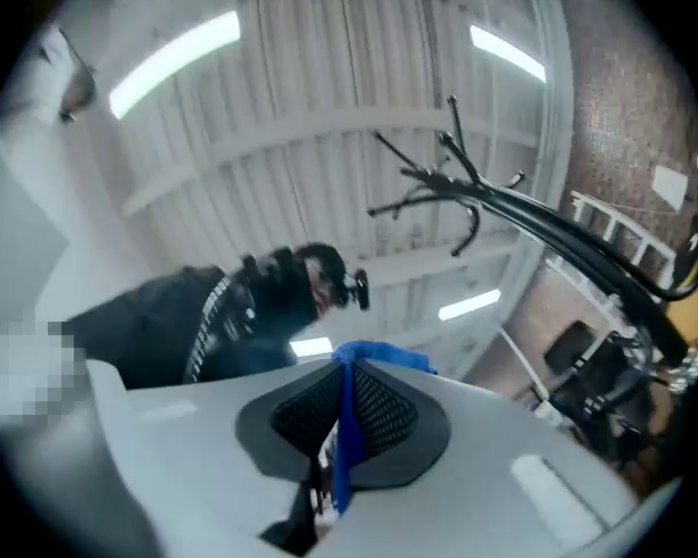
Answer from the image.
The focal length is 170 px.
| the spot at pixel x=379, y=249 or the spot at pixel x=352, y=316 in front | The spot at pixel x=379, y=249 |
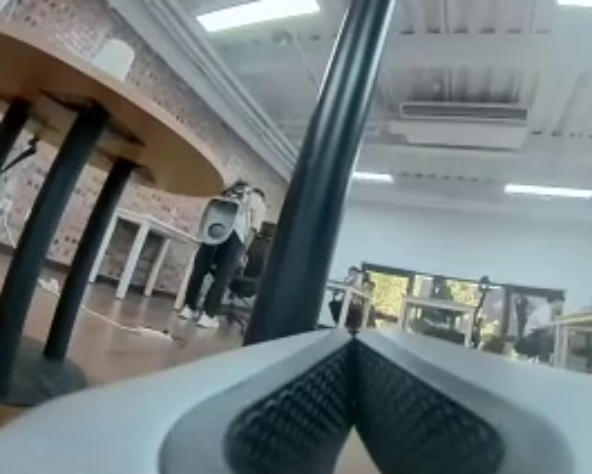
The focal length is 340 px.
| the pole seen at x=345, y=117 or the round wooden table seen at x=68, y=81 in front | The pole |
